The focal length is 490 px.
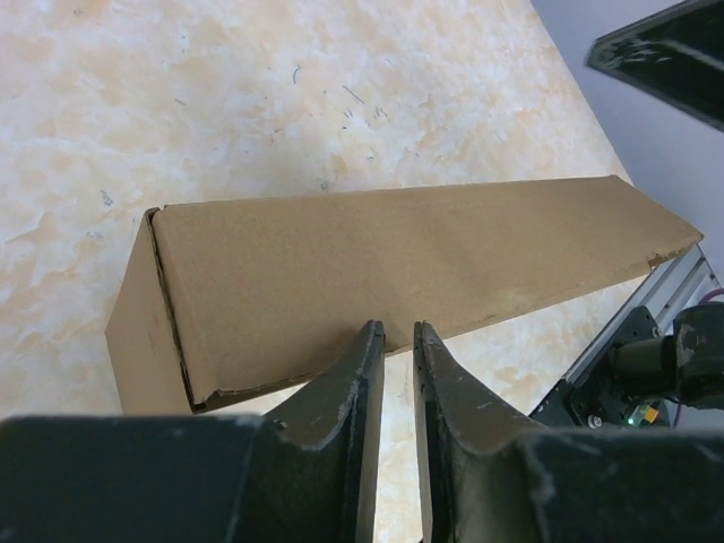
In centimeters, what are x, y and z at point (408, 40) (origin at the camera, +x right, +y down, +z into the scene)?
(4.9, -23.8, 49.9)

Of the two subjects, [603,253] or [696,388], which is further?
[696,388]

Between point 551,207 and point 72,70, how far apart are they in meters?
0.31

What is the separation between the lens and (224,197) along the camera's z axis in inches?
13.89

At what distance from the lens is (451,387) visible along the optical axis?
0.310 feet

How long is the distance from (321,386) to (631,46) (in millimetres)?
239

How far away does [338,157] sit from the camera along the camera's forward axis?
412 mm

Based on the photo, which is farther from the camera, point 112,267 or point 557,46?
point 557,46

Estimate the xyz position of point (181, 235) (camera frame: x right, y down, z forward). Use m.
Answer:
(-0.050, -0.010, 0.140)

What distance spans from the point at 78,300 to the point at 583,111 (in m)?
0.62

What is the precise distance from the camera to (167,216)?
0.14 m

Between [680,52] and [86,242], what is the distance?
1.105 ft

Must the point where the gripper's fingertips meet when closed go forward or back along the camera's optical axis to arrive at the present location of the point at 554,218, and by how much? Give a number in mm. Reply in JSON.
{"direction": "forward", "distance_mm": 79}

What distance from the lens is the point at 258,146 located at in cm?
37.7

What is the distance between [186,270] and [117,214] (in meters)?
0.21

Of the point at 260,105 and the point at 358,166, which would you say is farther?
the point at 358,166

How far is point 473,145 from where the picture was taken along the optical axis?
50.3cm

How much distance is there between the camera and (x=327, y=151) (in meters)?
0.41

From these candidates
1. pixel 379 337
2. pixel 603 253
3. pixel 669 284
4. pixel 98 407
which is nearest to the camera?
pixel 379 337

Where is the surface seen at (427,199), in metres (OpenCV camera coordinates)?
(0.026, -0.029, 0.195)

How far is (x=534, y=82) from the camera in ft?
1.96

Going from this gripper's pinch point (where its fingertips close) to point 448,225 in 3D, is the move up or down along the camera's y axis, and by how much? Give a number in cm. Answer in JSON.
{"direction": "up", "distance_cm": 3.7}

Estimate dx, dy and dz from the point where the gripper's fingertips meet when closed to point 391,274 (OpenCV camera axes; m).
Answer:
(0.000, -0.018, 0.017)

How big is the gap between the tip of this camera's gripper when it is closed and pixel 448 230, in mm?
59

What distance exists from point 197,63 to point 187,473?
1.291ft

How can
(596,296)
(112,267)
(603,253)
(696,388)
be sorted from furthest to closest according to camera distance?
(596,296)
(696,388)
(112,267)
(603,253)

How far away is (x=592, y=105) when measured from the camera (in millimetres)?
691
